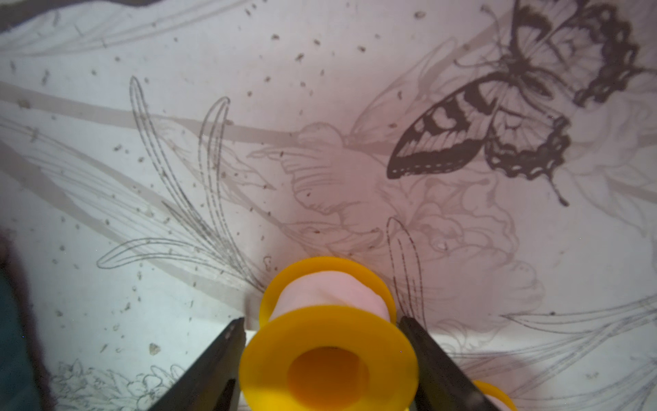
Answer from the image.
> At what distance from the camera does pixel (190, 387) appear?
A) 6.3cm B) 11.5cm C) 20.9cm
A
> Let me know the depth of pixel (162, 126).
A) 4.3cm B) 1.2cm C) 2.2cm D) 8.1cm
D
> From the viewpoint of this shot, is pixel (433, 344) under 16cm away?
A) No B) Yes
B
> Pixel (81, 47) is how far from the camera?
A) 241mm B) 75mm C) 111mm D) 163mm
B
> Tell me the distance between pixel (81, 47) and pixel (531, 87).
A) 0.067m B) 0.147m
B
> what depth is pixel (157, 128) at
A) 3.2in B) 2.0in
A
